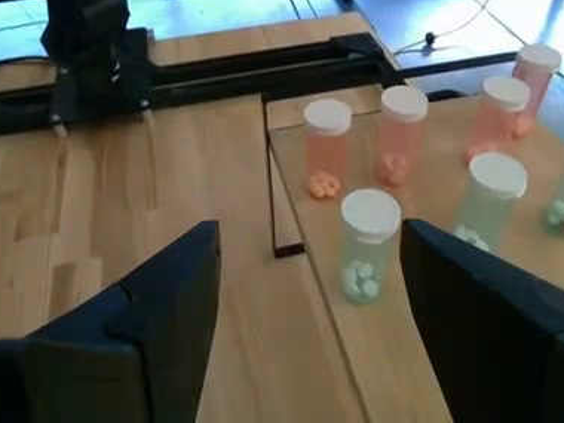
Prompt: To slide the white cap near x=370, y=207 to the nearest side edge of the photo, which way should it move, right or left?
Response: right

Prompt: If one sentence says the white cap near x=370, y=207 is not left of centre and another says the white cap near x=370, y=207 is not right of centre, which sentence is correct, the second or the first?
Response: the first

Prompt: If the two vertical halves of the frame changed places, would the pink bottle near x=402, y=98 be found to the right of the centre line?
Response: no

